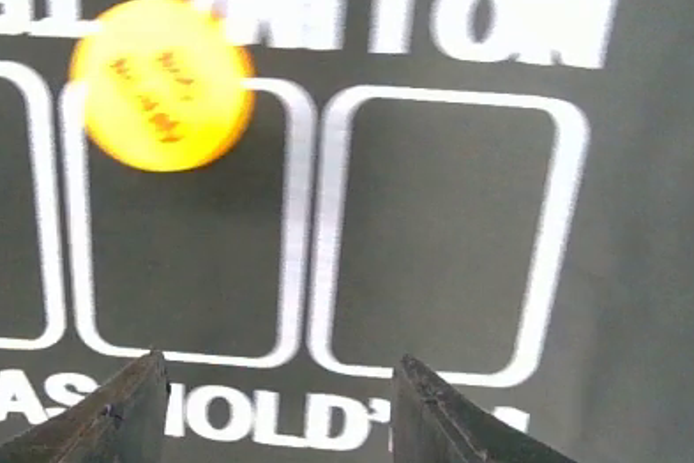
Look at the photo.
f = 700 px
Still short of the yellow disc near (166, 108) after the jaws advance 5.4cm straight ahead? Write 1 for yes and 0 for no. 1
lateral offset of the yellow disc near (166, 108) from the gripper fingers in cm? Answer in a sentence. To line the gripper up with the yellow disc near (166, 108), it needs to move 3.3cm left.
